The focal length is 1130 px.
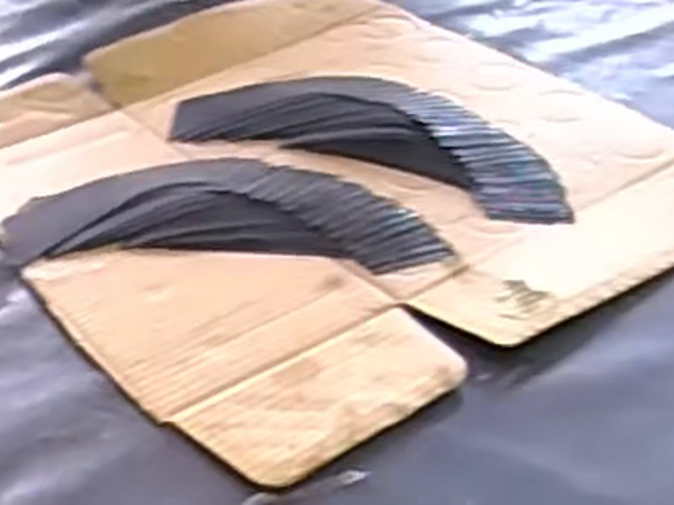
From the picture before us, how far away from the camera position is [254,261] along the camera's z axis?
0.653m

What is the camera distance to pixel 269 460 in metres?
0.514

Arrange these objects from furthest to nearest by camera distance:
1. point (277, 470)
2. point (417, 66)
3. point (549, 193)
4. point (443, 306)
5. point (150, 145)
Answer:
point (417, 66) → point (150, 145) → point (549, 193) → point (443, 306) → point (277, 470)

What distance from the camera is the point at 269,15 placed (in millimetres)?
939

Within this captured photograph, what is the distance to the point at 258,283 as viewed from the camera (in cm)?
63.4

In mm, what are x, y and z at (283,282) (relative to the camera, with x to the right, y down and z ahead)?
(-30, 17, 635)

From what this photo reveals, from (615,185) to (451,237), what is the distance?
0.117 metres

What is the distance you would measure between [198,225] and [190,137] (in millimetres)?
119

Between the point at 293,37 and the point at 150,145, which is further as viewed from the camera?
the point at 293,37

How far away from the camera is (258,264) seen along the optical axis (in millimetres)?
649

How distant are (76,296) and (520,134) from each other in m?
0.315

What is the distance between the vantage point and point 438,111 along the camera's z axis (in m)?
0.763

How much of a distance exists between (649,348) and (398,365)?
0.128 meters

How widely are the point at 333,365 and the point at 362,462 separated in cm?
6.5

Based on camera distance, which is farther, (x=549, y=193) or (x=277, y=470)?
(x=549, y=193)

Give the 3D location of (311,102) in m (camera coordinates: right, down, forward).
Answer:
(-0.018, -0.107, 0.801)

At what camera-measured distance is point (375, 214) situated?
0.676 m

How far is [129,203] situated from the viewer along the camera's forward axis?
2.328 ft

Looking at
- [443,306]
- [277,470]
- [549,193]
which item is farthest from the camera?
[549,193]

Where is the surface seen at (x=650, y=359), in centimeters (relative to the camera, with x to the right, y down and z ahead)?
(15.6, 5.3, 56.4)

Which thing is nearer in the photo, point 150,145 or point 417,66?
point 150,145

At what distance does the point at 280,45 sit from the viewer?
90.2cm

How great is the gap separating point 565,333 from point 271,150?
258mm
